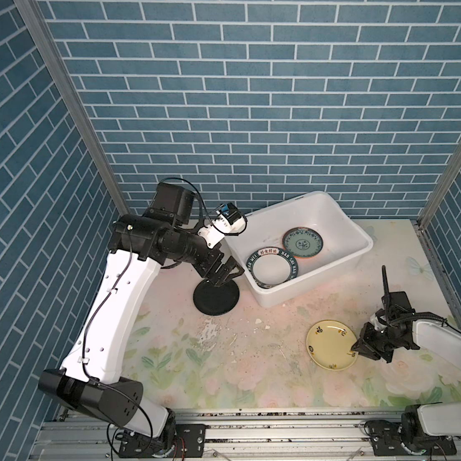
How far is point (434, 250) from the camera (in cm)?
121.5
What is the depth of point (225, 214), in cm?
59.7
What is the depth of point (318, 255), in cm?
110.5
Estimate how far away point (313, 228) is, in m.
1.207
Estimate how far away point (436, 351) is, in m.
0.585
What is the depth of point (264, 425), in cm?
78.1
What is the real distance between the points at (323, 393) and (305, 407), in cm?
6.0
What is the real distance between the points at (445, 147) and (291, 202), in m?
0.544
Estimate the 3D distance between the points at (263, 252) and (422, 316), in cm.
57.3
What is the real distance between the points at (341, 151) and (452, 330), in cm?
66.8
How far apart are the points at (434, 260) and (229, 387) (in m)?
0.890
